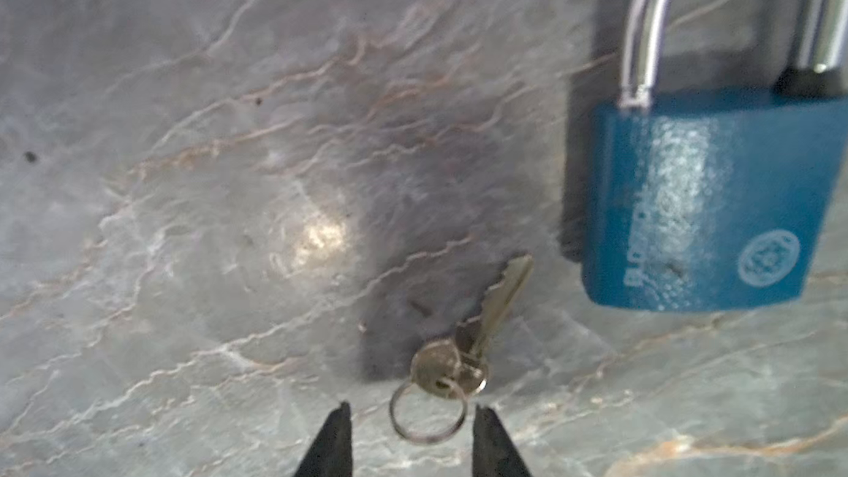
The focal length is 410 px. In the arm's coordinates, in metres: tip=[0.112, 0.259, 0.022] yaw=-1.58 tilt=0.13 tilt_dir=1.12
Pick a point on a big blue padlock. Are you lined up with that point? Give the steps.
Big blue padlock: at (714, 174)
Where the gripper would land: (413, 383)
Offset right in the image ≈ 0.048 m
Offset up in the image ≈ 0.060 m
Image right, in the arm's axes = (cos(yaw), sin(yaw)) = (cos(-1.58), sin(-1.58)) = (-0.009, -1.000)
Image up, in the arm's axes = (-sin(yaw), cos(yaw)) = (1.000, -0.009)
Move = offset right * image right + offset up * image up = 0.048 * (-0.009, -1.000) + 0.060 * (1.000, -0.009) = (0.060, -0.049) m
New position = tip + move = (0.112, 0.259) + (0.060, -0.049) = (0.172, 0.210) m
Length of the move = sqrt(0.060^2 + (-0.049)^2) = 0.077 m
Lined up (within 0.02 m)? 0.077 >= 0.02, so no
